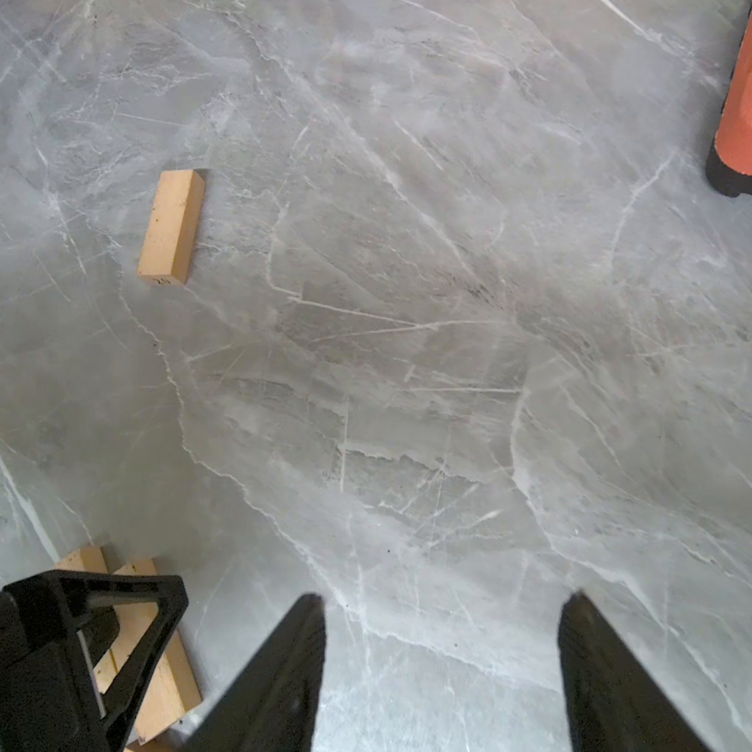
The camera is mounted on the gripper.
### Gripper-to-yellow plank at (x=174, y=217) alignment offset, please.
Left by 17.6 cm, then up by 2.9 cm

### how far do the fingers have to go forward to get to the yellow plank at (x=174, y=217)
24.5 cm

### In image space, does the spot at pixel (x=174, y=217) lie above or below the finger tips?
Above

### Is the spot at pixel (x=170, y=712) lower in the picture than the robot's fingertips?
Yes

